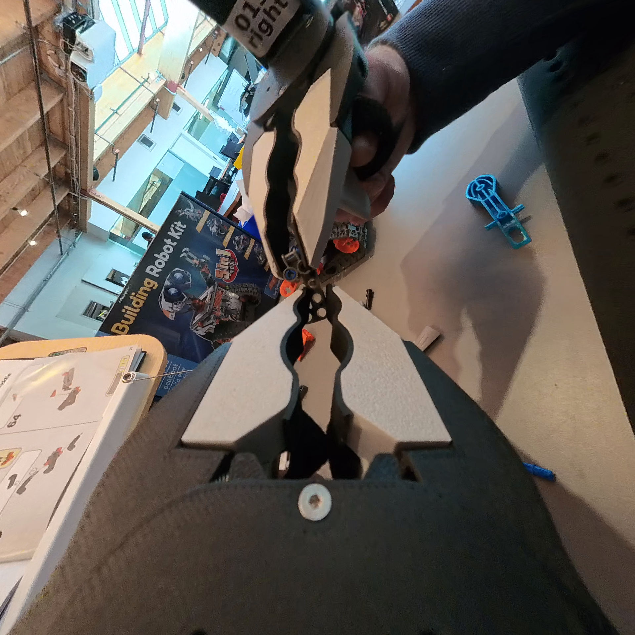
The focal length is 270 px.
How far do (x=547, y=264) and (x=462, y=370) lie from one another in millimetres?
94

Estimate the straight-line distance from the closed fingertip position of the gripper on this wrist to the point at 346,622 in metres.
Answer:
0.129

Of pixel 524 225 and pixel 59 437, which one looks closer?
pixel 524 225

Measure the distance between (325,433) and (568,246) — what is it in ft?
0.832

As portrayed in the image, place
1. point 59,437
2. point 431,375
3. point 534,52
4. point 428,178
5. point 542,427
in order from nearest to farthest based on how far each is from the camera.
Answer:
point 431,375 → point 542,427 → point 534,52 → point 59,437 → point 428,178

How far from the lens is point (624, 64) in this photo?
0.610 feet

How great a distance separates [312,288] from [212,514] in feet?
0.329

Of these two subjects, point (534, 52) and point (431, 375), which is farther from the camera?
point (534, 52)

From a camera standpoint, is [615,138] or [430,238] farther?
[430,238]

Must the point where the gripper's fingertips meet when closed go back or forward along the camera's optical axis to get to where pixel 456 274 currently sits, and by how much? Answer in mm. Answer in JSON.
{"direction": "forward", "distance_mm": 89}

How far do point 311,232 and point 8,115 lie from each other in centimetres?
585.1

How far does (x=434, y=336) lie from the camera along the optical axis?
0.224 meters

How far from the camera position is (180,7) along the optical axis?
4672mm

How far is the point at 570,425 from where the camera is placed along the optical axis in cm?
14.4

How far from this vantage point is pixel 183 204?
443mm

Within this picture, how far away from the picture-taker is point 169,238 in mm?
422

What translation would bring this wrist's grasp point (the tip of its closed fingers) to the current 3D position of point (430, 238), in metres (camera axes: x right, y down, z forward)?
(0.120, -0.068, 0.132)

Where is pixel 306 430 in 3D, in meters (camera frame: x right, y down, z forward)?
(-0.012, 0.124, 0.294)

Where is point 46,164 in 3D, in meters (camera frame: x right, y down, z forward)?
(-4.556, -2.568, 4.473)

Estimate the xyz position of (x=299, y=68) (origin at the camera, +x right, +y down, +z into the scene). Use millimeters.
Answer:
(-10, -138, 148)

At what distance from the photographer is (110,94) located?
15.029 ft

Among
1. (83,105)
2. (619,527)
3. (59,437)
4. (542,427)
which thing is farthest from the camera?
(83,105)

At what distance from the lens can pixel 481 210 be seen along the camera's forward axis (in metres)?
0.249

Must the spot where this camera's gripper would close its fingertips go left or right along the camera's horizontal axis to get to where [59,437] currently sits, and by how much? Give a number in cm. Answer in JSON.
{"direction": "left", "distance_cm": 23.2}

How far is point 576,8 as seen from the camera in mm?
161

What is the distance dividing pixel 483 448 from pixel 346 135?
0.448 ft

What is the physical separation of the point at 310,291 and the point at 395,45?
0.173 meters
